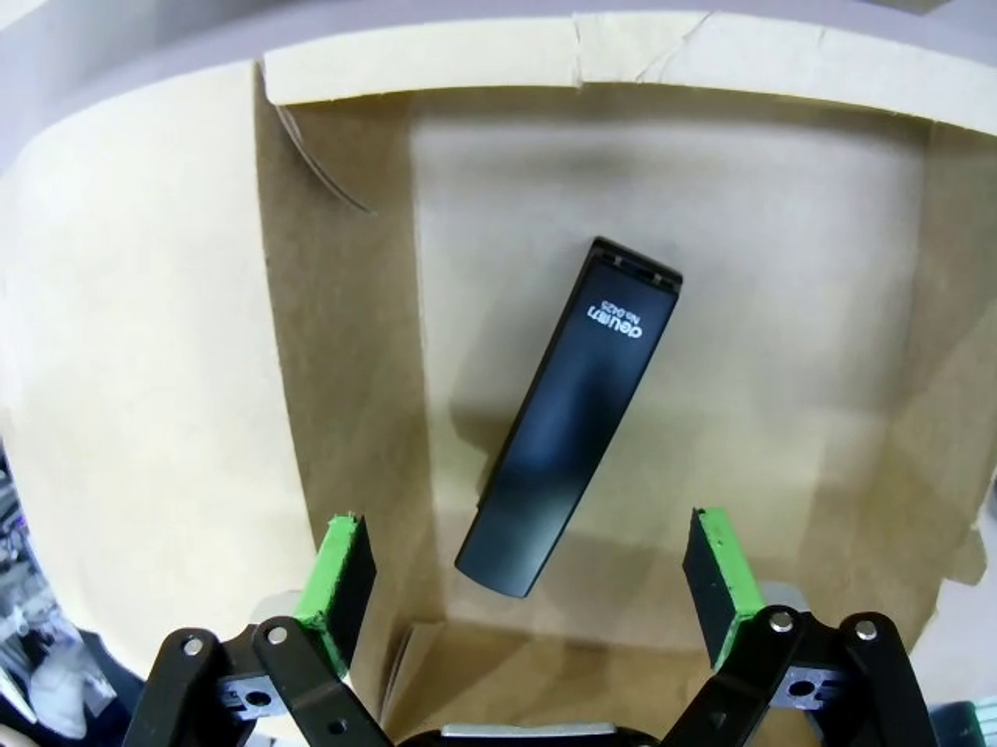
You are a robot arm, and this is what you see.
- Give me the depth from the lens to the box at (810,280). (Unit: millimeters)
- 171 mm
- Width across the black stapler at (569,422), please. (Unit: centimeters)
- 2.9 cm
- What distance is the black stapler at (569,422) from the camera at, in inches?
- 6.6 in
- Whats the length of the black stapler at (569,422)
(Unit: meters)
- 0.122 m
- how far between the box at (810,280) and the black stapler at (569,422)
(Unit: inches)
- 3.8 in
